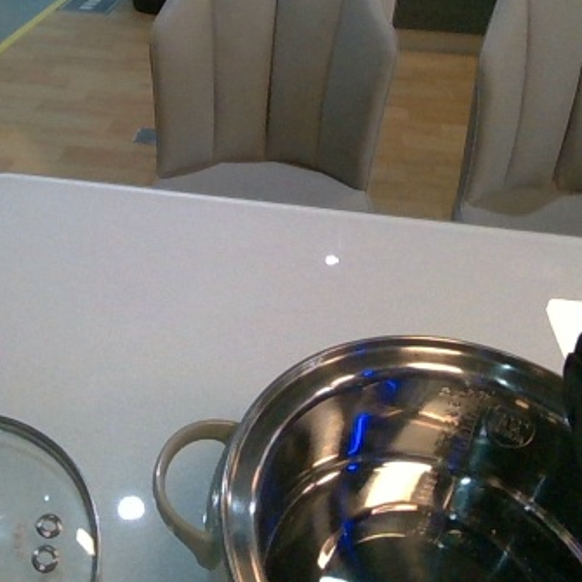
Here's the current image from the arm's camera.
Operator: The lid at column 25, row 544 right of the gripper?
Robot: No.
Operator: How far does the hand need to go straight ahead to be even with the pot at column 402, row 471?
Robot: 0.205 m.
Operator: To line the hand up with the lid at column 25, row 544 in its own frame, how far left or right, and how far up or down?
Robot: Left 0.132 m and down 0.353 m.
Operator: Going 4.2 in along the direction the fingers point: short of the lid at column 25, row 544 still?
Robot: Yes.
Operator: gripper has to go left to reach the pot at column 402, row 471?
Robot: No.
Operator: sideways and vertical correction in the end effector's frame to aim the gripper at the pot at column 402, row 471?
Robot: Right 0.106 m and down 0.285 m.
